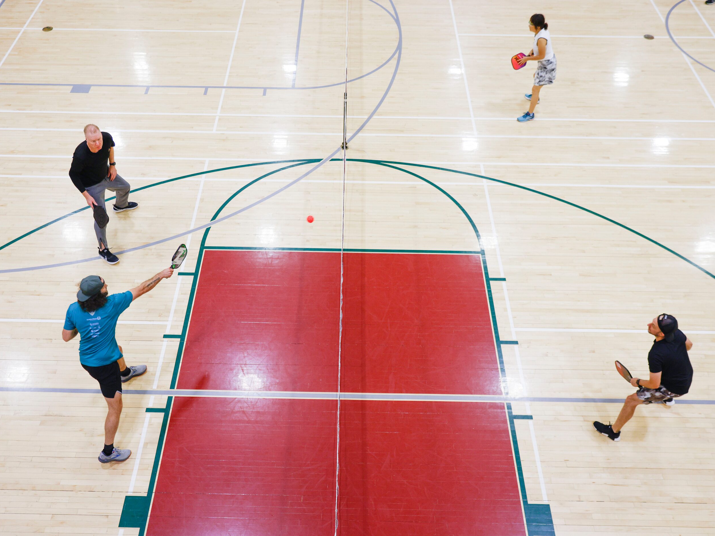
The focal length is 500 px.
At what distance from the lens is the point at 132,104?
28.5ft

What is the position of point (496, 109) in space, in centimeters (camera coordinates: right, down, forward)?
(244, -278, 887)

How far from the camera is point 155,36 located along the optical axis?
10.1 m

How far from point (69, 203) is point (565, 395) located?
23.5ft

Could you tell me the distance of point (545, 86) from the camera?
9335mm

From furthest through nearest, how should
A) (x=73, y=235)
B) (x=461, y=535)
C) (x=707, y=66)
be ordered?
(x=707, y=66)
(x=73, y=235)
(x=461, y=535)

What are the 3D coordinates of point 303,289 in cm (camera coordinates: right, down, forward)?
(-69, 27, 638)

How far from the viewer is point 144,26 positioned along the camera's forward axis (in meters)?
10.3

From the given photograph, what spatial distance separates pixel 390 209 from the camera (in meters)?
7.30

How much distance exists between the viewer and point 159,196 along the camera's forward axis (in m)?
7.36

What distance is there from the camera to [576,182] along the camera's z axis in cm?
778

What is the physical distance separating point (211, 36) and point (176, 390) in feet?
25.2

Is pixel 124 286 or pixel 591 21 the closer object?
pixel 124 286

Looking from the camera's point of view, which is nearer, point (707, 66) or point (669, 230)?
point (669, 230)

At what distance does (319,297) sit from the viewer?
631 centimetres

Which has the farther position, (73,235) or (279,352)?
(73,235)

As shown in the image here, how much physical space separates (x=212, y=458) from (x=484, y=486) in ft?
9.02

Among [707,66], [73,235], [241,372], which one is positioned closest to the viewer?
[241,372]

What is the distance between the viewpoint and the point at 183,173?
25.1 ft

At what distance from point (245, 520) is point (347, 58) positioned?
8.23 meters

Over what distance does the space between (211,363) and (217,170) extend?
3303 millimetres

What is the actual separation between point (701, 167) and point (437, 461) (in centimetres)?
655

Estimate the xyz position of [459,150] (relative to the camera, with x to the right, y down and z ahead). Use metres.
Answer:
(1.63, -1.89, 8.13)
